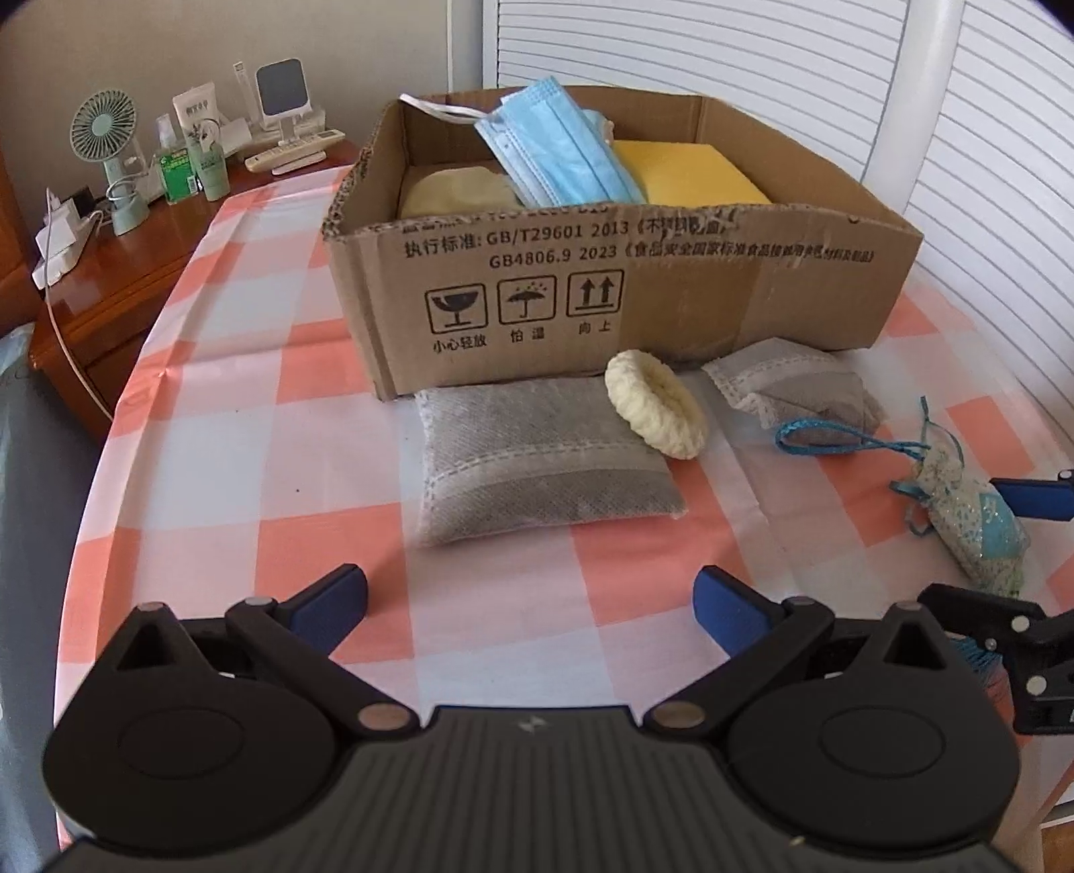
Question: To pick up the grey pouch @ (537,457), how wide is it across?
Answer: 0.076 m

Question: Let me know the depth of the yellow sponge @ (684,171).
Answer: 0.235 m

Question: Which of the grey pouch @ (537,457) or the blue face mask @ (556,155) is the shorter distance from the camera?
Answer: the grey pouch

Question: distance from camera to the cardboard box @ (671,295)?
Answer: 0.172 m

